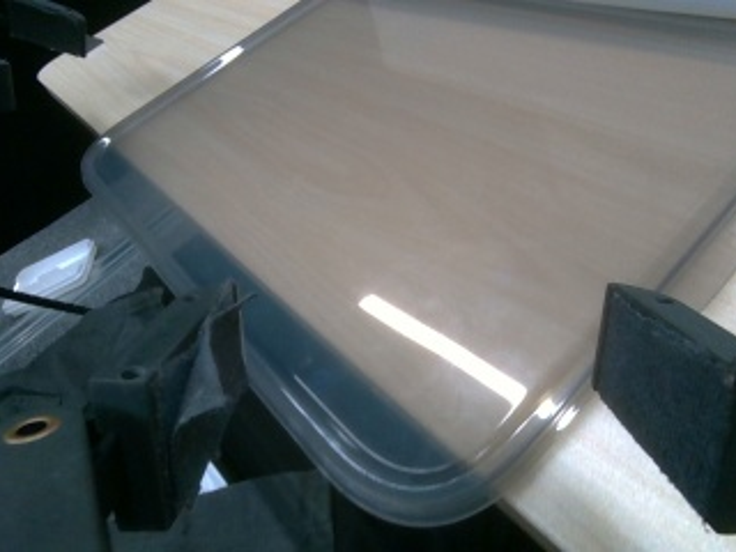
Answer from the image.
Which of point (171,364) and point (387,219) is at the greater distance from the camera?
Answer:
point (387,219)
What distance is point (118,399) from the camera at? Measure in centimeters. No need to be exact. Just the number.
Answer:
7
i need the depth for point (270,148)
Measure in centimeters. No need to be exact. Just the number.
Answer:
26
Point (424,169) — depth? Measure in centimeters. No need to be exact. Just the number.
Answer:
22
What's the as-the-crow-flies distance from point (270,148) to point (387,219)? Measure in centimeters. No need to be exact. Just the number.
Answer:
9
How far does the camera sit from point (373,240)? Measure in centimeters. No need to be exact. Just the number.
Answer:
20
Tell me the distance from the viewpoint to point (553,426). Measure in centimeters. No need to be exact. Just the number.
Answer:
14
What's the spatial distance between point (373,240) and point (118,399)? Measure in centimeters. No need to be exact. Just the number.
Answer:
15
